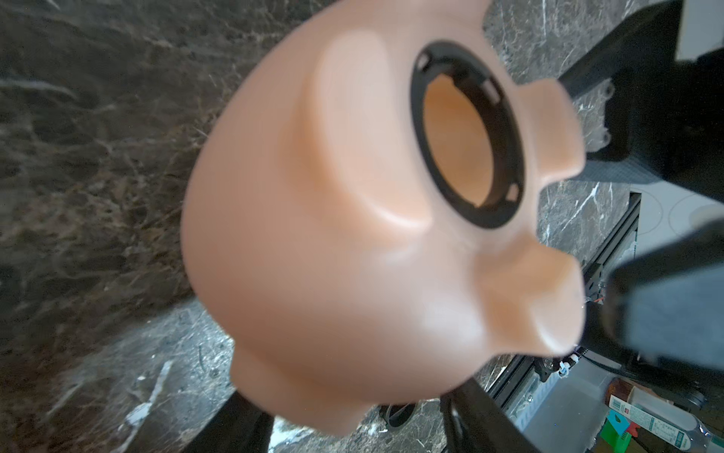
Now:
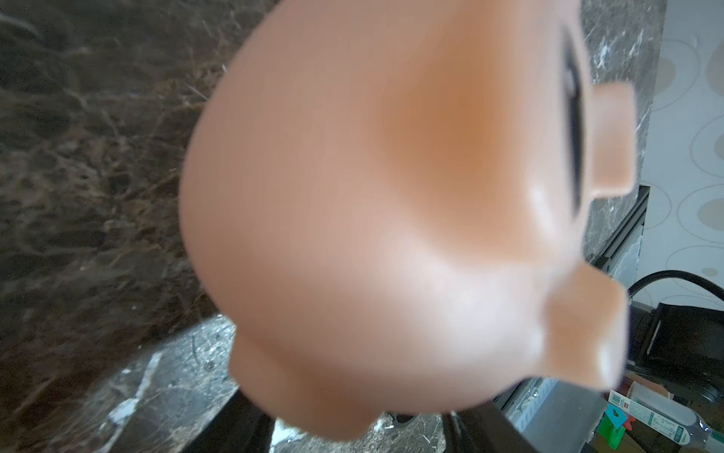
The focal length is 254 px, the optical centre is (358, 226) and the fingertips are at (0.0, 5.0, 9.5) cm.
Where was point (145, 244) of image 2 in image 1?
[159, 266]
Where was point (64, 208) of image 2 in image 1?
[92, 238]
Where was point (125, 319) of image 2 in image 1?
[141, 332]
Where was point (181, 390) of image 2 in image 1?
[189, 395]
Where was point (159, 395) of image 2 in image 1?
[170, 400]
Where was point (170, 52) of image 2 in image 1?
[181, 102]
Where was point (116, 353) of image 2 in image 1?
[133, 362]
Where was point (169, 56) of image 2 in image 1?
[181, 106]
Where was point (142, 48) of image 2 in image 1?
[158, 101]
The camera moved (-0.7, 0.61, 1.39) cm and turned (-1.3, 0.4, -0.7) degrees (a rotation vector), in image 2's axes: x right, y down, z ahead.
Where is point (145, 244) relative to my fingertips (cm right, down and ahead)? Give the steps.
In image 1: (159, 266)
Lens distortion: small, but non-square pixels can throw off triangulation
Depth by eye ≈ 9.4 cm
Right of the camera = (x - centre x) × depth / focal length = (145 - 358) × 9.4 / 254 = -7.9 cm
Down from the camera = (y - centre y) × depth / focal length = (244 - 226) × 9.4 / 254 = 0.7 cm
Offset = (right, down, depth) - fingertips = (-7.9, 0.7, 9.4) - (0.0, 5.0, 9.5) = (-7.9, -4.3, -0.1) cm
Would closing now pinch that exact spot? no
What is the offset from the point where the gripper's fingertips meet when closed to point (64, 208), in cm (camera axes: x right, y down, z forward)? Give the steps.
In image 1: (92, 238)
Lens distortion: small
With the camera's turn undone = (92, 238) rotated by (1.3, -0.4, 0.7) degrees = (88, 229)
Shift in x = 88 - 64 = 24 px
Pixels from centre = 88 - 358 = -270 px
Depth = (focal length × move right - pixels from centre × move ahead) / shift = (254 × (-0.7) - (-270) × 1.39) / 24 = (-177.8 - (-375.3)) / 24 = 197.5 / 24 = 8.2 cm
Right of the camera = (x - centre x) × depth / focal length = (64 - 358) × 8.2 / 254 = -9.5 cm
Down from the camera = (y - centre y) × depth / focal length = (208 - 226) × 8.2 / 254 = -0.6 cm
Offset = (right, down, depth) - fingertips = (-9.5, -0.6, 8.2) - (0.0, 5.0, 9.5) = (-9.5, -5.6, -1.3) cm
Would closing now pinch that exact spot? no
